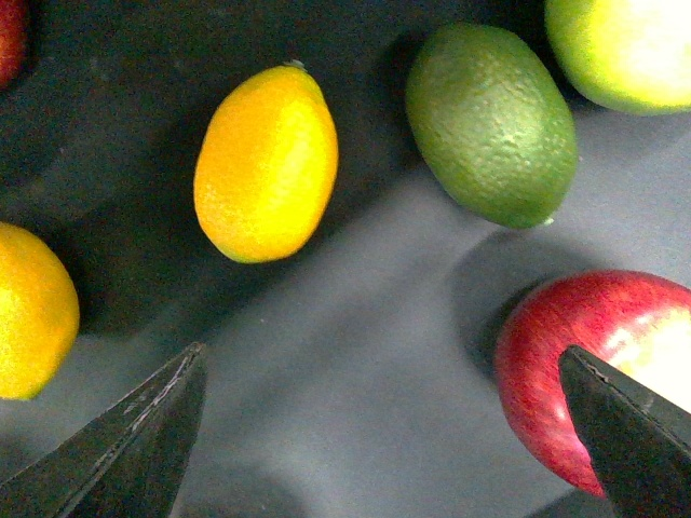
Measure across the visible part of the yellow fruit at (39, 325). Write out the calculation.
Physical span ~ 7.6 cm
Edges: (39, 240), (39, 392)
Span in pixels = 392 - 240 = 152 px
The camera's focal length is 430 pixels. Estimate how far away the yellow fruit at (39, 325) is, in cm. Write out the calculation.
Depth = focal length * physical span / span in pixels = 430 * 7.6 / 152 = 21.5 cm
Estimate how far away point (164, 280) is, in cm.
23.0
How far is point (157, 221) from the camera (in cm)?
22.7
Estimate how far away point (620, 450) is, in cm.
8.1
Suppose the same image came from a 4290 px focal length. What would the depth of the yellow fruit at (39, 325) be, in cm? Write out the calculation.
Depth = focal length * physical span / span in pixels = 4290 * 7.6 / 152 = 214.5 cm
